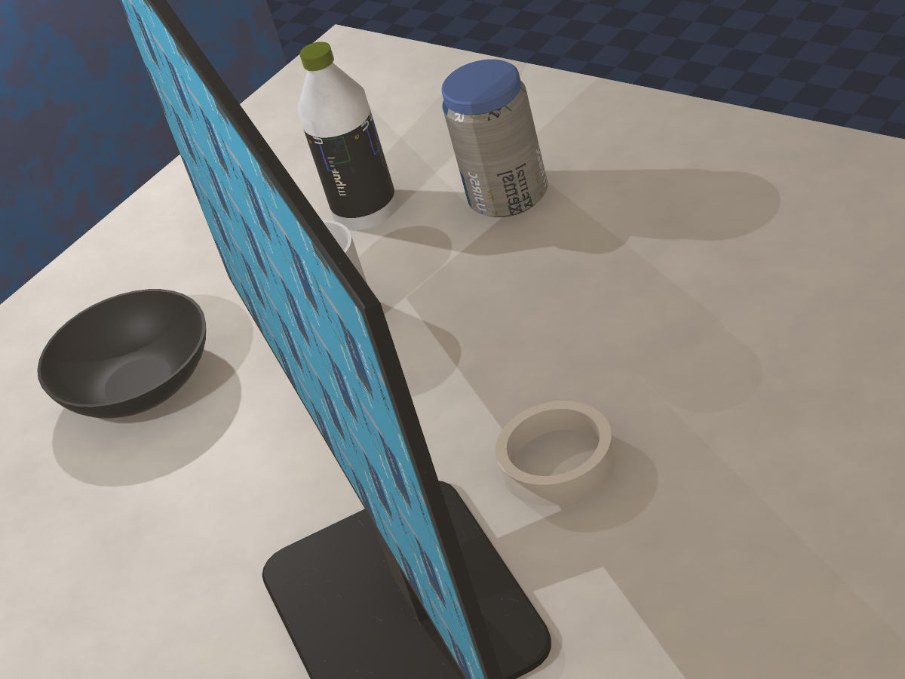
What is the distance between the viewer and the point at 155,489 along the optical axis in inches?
57.66

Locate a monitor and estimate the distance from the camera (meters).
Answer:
(351, 407), 0.976 meters

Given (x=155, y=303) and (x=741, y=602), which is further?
(x=155, y=303)

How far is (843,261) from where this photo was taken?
148.8 centimetres

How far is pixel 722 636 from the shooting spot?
121.1 centimetres

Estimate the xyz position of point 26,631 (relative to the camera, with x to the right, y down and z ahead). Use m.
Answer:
(-0.343, 0.236, 1.370)

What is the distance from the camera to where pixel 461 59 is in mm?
1890

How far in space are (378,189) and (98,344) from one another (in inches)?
12.18

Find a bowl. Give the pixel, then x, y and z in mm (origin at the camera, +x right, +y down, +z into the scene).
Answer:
(124, 354), at (-311, 14, 1610)

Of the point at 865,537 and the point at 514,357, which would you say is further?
the point at 514,357

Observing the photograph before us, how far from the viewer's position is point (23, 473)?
4.988 feet

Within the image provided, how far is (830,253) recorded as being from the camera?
150.0 cm

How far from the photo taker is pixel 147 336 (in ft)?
5.291

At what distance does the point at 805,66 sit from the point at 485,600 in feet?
6.313

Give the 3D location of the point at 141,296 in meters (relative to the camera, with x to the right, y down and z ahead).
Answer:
(-0.295, -0.040, 1.609)

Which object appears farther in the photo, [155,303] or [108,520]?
[155,303]

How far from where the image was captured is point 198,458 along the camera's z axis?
1483mm

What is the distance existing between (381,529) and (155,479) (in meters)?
0.408

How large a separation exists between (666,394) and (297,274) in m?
0.545
